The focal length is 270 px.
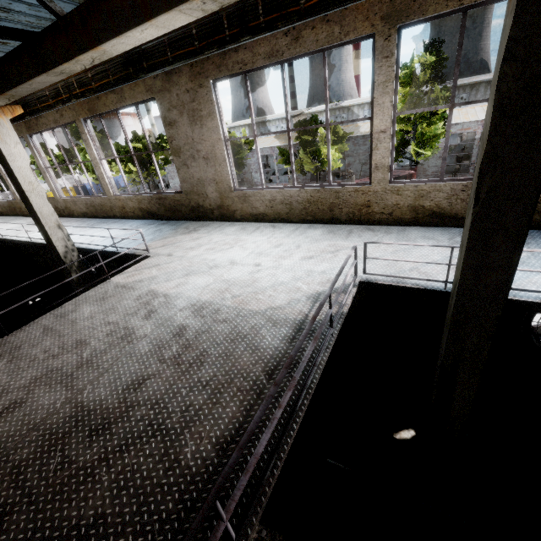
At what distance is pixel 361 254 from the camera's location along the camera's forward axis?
202 inches

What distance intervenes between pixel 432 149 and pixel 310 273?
64.6 ft

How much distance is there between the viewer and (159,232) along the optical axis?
8398 mm

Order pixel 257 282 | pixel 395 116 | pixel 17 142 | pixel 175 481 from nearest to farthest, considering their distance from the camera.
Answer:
pixel 175 481 < pixel 257 282 < pixel 395 116 < pixel 17 142

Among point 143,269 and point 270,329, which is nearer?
point 270,329

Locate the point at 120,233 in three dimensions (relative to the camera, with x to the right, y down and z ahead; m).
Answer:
(-4.98, -1.22, 8.98)

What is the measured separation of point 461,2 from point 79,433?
24.9 ft

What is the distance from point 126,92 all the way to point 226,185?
13.0 feet

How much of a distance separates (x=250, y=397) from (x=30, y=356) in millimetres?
3443

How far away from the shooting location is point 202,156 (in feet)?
25.0

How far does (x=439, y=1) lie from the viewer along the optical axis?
13.8ft

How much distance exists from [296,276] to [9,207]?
18.9m

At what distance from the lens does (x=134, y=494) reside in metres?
2.13

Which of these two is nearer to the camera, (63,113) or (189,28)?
(189,28)

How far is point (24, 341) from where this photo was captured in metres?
4.22

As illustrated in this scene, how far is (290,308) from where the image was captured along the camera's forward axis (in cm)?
398

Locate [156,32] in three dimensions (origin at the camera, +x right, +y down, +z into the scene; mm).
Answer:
(-1570, -3287, 3736)

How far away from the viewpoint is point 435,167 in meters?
23.0

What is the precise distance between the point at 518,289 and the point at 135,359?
4954 mm

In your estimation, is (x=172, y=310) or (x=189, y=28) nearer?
(x=172, y=310)

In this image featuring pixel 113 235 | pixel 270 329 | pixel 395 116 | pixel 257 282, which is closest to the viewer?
pixel 270 329

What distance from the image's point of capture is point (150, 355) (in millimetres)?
3525

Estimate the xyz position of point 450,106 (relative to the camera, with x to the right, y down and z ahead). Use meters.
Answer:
(3.19, -2.89, 4.78)
